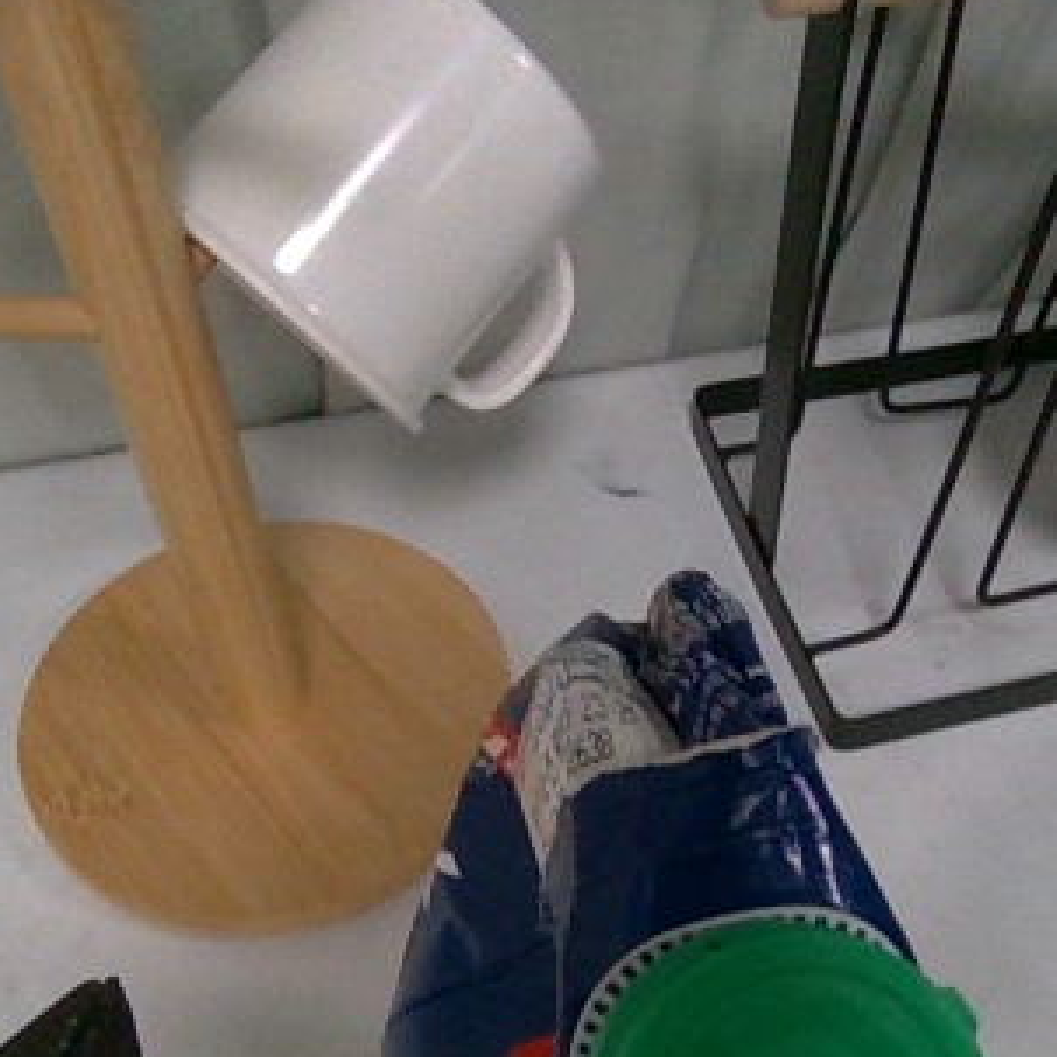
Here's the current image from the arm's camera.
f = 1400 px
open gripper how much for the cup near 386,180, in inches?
3.5 inches
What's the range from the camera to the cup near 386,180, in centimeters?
25.0 centimeters
